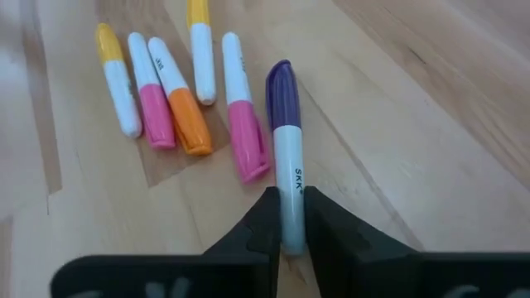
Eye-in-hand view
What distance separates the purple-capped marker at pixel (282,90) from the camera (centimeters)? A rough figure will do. Approximately 12 cm.
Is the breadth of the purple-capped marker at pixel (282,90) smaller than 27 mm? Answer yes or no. Yes.
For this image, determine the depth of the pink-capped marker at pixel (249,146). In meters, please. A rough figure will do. Approximately 0.12 m.
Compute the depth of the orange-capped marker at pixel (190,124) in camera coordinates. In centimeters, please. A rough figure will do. Approximately 12 cm.
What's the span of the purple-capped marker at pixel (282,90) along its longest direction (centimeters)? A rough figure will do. Approximately 8 cm.
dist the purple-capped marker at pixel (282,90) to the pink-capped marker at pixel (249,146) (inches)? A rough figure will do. Approximately 1 in.
